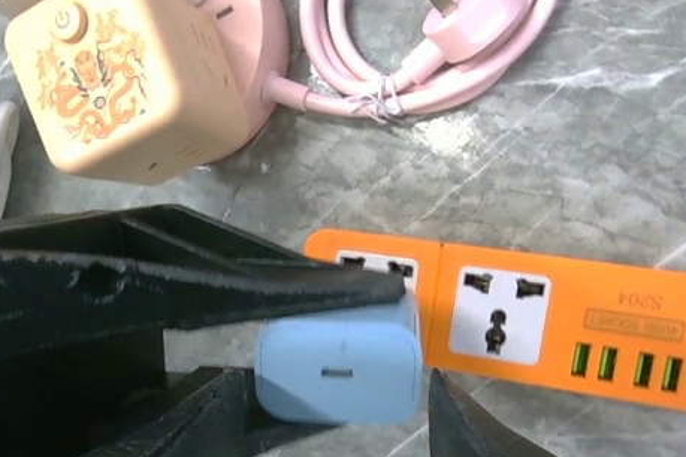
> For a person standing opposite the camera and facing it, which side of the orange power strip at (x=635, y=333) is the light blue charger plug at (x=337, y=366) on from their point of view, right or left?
right
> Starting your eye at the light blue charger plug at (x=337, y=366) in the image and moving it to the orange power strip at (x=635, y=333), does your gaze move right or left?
right
